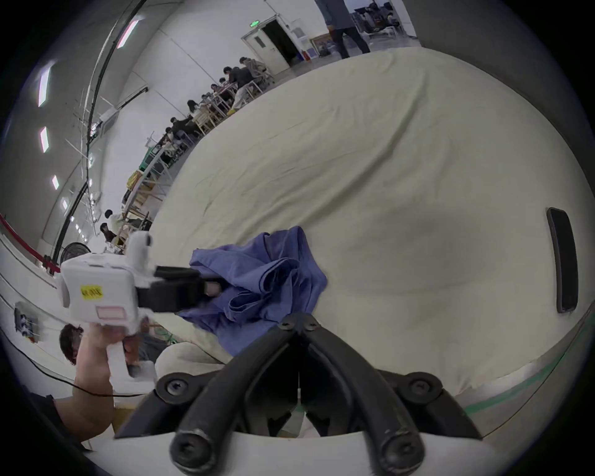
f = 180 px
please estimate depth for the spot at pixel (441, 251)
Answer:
15.9 cm
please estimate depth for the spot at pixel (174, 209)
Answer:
72.6 cm
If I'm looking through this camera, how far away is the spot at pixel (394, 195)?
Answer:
21.7 cm
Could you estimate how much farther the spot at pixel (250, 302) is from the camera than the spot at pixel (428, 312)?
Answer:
9.4 cm
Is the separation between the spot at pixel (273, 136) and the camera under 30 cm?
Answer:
no
